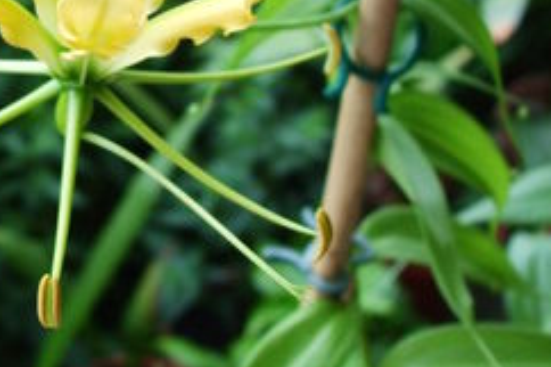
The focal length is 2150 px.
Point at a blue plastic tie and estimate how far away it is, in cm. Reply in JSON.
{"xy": [374, 71], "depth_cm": 50.0}
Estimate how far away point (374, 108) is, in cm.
50.5
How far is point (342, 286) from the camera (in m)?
0.520
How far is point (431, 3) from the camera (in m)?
0.510
